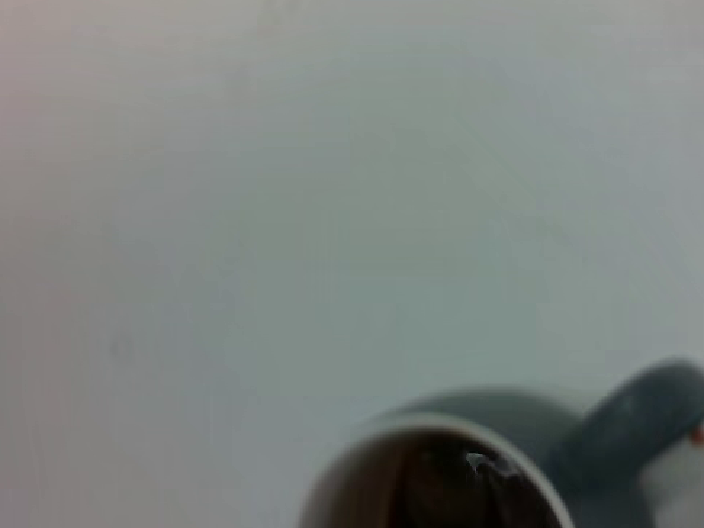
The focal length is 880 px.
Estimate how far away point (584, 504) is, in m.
0.22
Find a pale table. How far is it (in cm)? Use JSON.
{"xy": [247, 177], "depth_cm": 34.9}
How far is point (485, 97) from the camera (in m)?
0.31
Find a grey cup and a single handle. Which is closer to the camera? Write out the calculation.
Grey cup: at (473, 525), depth ≈ 28.6 cm
Single handle: at (642, 418), depth ≈ 21.5 cm
Compare the depths: 21.5 < 28.6
Answer: single handle
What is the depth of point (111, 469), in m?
0.36
